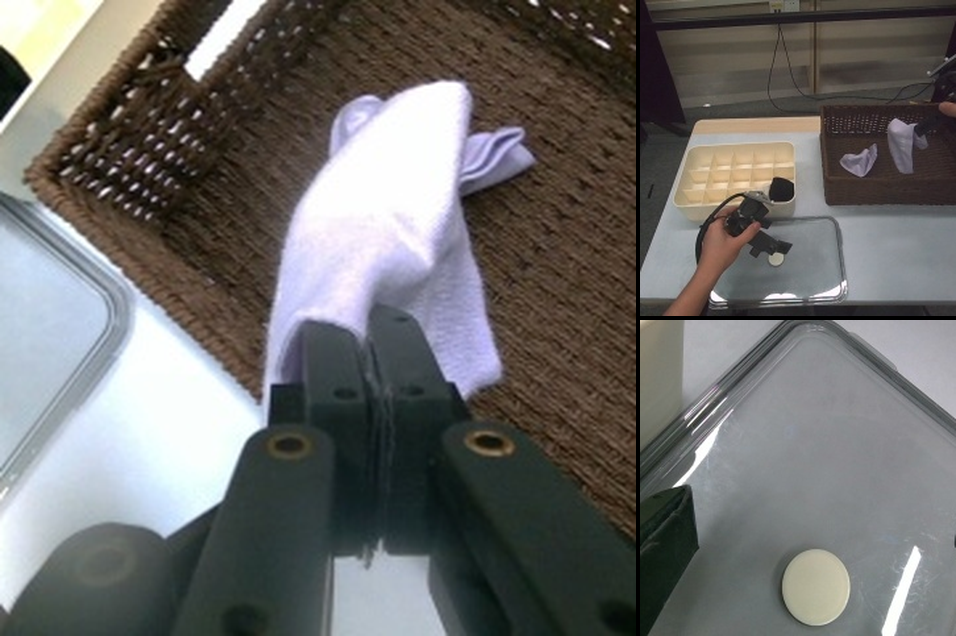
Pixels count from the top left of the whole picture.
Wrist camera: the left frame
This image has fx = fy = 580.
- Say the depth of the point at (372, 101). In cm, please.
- Around 33.0 cm.
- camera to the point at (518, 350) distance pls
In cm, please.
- Close to 32.1 cm.
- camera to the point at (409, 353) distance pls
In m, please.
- It's roughly 0.094 m from the lens.
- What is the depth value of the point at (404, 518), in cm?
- It's about 8.3 cm away.
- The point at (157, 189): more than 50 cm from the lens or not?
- no
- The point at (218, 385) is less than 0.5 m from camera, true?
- yes
